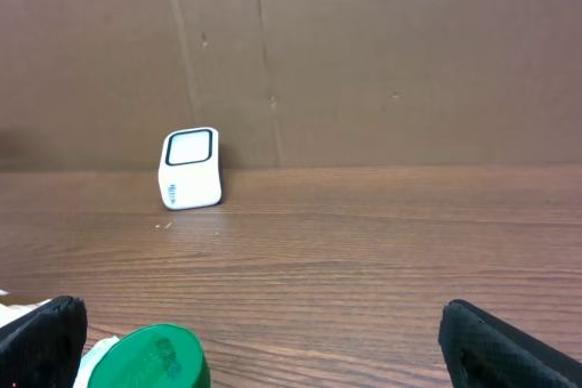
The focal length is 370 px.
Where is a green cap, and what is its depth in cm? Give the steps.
Location: (155, 360)
Edge pixels: (104, 356), (204, 356)
Span in the image = 204 − 104 = 100 px
Physical span ≈ 6.2 cm
Depth = focal length × physical span ÷ span in the image = 370 × 6.2 ÷ 100 = 22.9 cm
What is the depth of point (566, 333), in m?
0.286
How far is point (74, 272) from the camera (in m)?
0.445
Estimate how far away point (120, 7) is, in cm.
61.1
